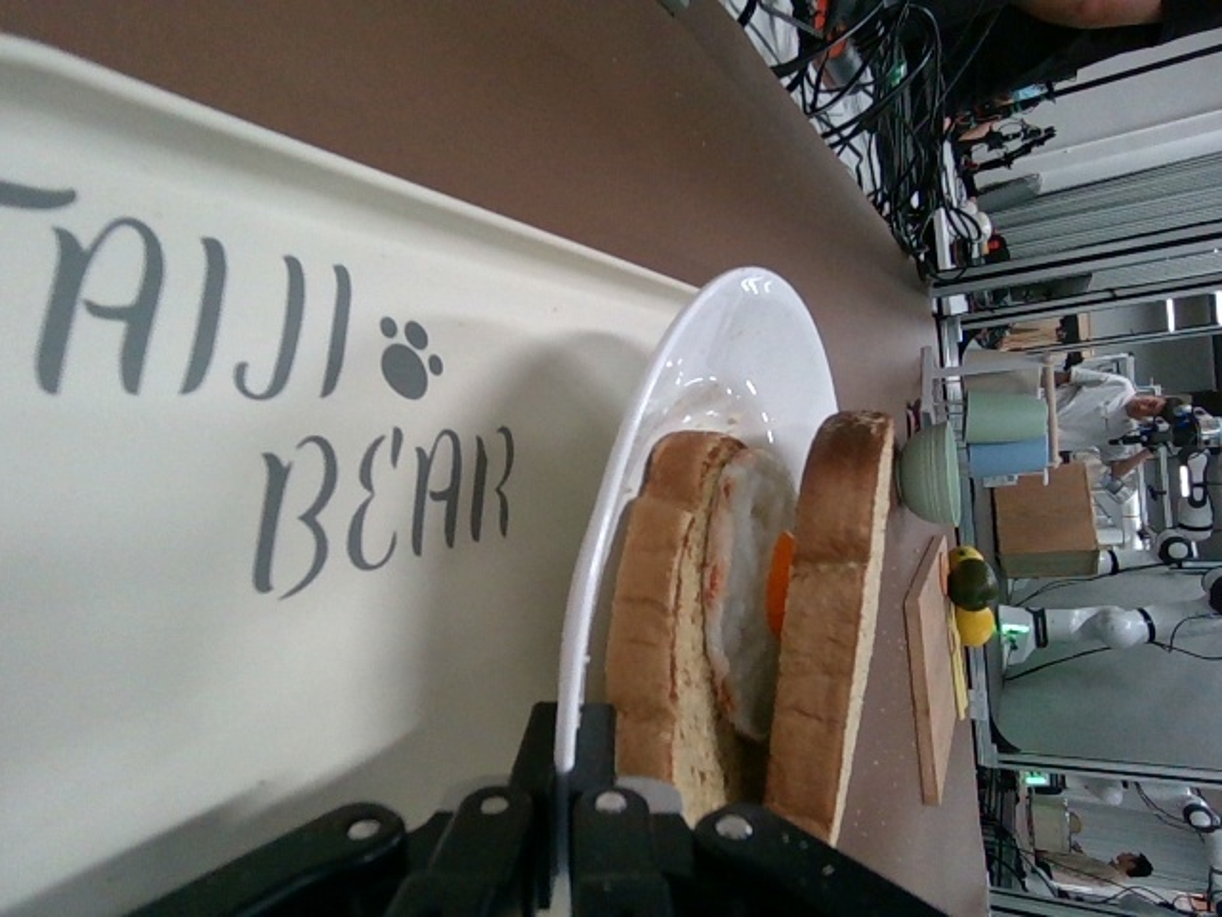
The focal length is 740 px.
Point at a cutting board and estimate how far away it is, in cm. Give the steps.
Location: (936, 654)
Endpoints: (925, 552), (946, 773)
Apparent size = √((946 − 925)² + (773 − 552)²) = 222 px
True size ≈ 26.9 cm
Distance from the camera = focal length × true size ÷ apparent size = 740 × 26.9 ÷ 222 = 89.7 cm
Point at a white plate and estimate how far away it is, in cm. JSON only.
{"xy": [739, 362], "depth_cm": 23.3}
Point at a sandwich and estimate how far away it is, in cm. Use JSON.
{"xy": [745, 606], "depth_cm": 20.4}
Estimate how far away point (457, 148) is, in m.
0.204
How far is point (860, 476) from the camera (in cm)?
19.3
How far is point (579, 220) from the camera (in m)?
0.260
